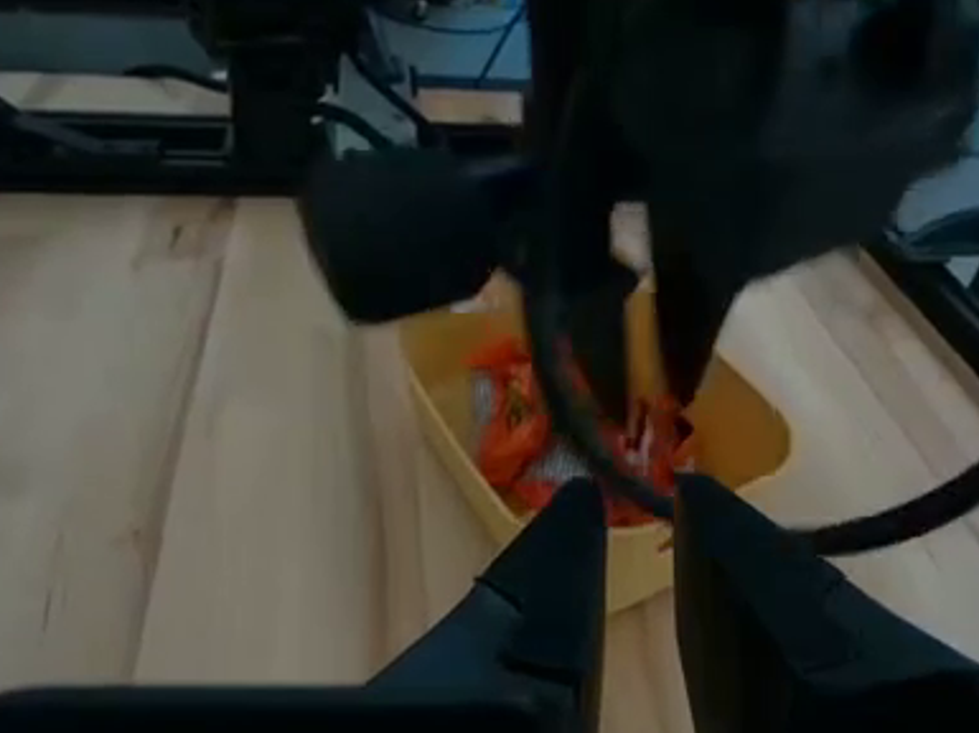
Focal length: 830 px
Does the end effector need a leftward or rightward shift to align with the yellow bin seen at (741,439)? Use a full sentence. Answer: In this image, the yellow bin seen at (741,439) sits on the gripper's right.
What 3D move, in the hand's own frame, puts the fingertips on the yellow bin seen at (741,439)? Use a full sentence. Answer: In the tool frame, the offset from the fingertips to the yellow bin seen at (741,439) is 6.5 cm to the right, 7.7 cm down and 18.4 cm forward.
